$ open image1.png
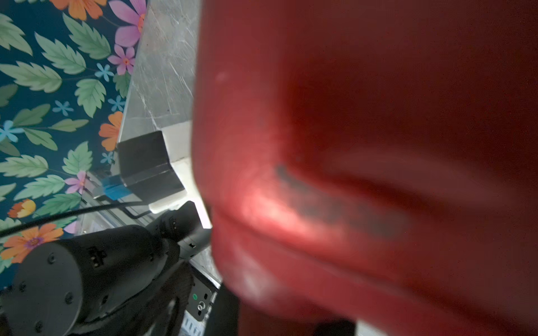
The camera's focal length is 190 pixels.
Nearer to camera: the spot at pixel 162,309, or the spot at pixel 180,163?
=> the spot at pixel 162,309
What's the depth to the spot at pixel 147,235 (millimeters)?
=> around 181 millimetres
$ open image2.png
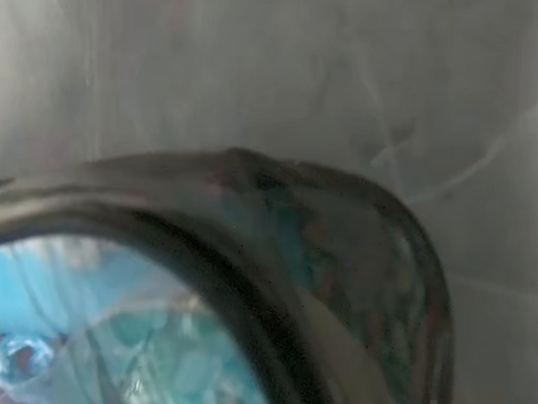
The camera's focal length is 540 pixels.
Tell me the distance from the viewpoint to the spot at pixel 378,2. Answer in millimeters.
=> around 85 millimetres
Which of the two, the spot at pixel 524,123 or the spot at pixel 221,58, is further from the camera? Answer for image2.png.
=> the spot at pixel 221,58
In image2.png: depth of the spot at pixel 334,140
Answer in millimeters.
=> around 93 millimetres
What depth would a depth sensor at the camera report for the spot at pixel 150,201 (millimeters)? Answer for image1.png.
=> around 123 millimetres
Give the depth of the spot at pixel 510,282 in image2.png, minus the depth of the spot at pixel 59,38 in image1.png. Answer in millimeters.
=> -266 millimetres
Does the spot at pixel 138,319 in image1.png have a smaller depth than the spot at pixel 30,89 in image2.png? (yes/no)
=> yes
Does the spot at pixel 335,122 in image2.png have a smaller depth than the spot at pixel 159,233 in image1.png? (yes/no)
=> yes
